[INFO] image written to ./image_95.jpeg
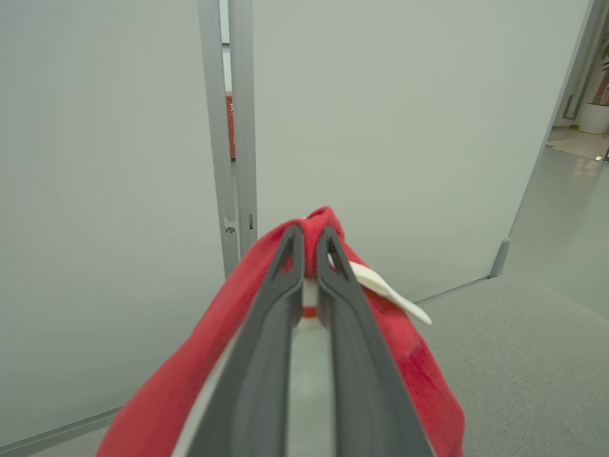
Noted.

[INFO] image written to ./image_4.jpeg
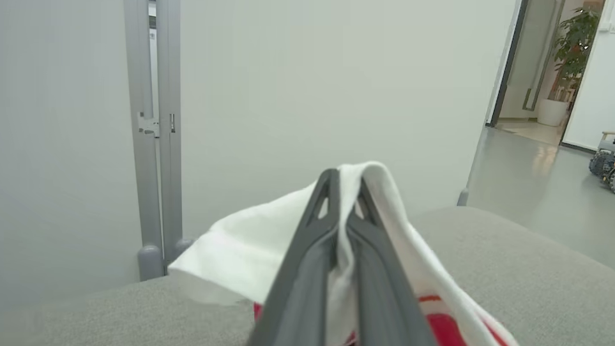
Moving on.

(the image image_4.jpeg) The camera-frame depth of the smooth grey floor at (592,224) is 1689 mm.
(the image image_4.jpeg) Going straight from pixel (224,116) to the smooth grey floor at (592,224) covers 2186 mm.
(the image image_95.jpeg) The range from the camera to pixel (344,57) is 573 mm.
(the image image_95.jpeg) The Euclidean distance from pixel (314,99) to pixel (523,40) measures 607 mm.
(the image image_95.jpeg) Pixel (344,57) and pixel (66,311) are 702 mm apart.
